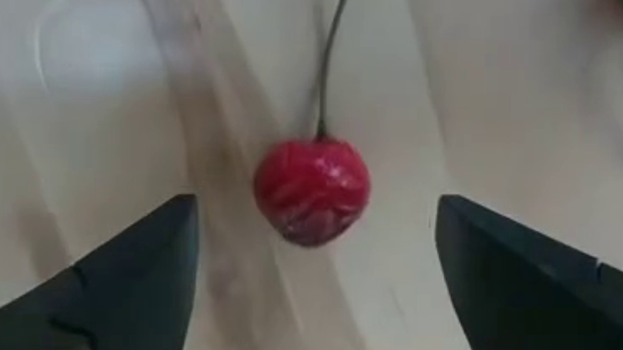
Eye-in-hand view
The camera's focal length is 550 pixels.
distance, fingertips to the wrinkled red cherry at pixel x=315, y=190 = 0.7 centimetres.
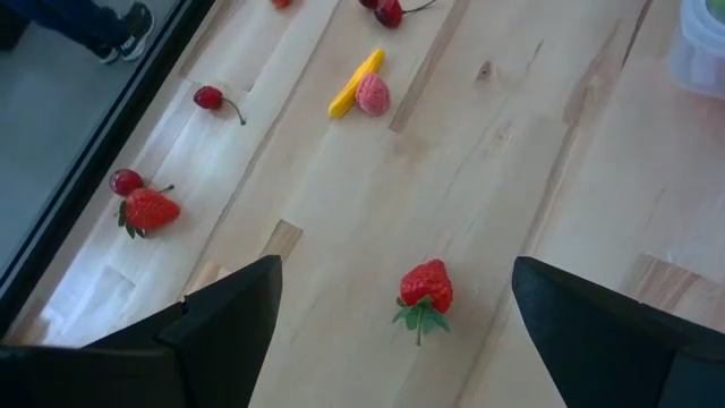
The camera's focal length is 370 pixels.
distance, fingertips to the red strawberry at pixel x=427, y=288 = 10.9 centimetres.
